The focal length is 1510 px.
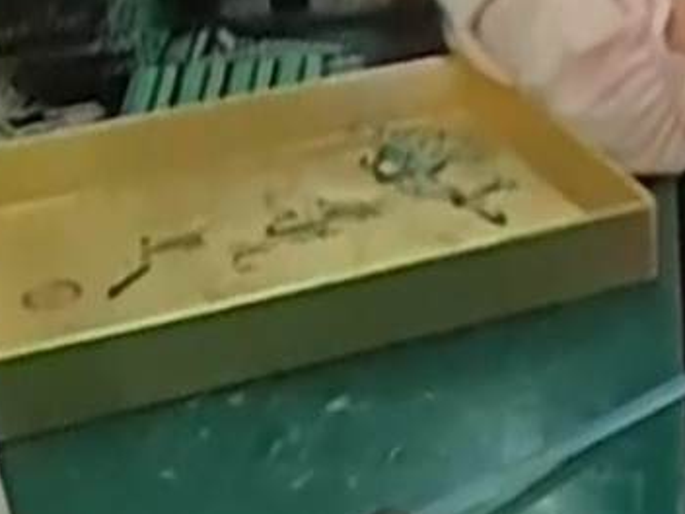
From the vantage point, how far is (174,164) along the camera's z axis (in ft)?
2.622

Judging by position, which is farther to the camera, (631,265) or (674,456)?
(631,265)

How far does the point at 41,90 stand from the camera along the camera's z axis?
964 millimetres

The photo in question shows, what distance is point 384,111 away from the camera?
85.9 cm

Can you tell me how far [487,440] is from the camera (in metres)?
0.618

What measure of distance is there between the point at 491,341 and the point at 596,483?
0.390 feet

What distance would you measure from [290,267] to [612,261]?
0.544 feet

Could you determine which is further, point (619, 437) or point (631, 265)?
point (631, 265)

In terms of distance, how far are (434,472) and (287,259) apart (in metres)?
0.203

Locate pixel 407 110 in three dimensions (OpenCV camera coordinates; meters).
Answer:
(0.037, -0.082, 0.855)

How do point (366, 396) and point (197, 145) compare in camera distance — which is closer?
point (366, 396)

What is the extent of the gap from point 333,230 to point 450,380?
0.520ft

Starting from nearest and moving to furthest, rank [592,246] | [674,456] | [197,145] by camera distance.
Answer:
[674,456] < [592,246] < [197,145]

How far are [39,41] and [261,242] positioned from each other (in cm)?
25.5

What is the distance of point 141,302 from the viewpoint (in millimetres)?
737

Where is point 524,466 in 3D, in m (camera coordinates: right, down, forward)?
(0.073, 0.084, 0.600)

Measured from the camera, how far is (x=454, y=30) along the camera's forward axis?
862mm

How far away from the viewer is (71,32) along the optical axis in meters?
0.935

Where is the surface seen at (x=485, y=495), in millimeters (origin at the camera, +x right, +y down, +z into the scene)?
(56, 93, 583)

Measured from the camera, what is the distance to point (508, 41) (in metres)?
0.842

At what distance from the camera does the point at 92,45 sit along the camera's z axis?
0.939m

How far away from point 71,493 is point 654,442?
233 millimetres

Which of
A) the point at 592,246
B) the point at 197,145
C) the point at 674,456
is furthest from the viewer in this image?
the point at 197,145
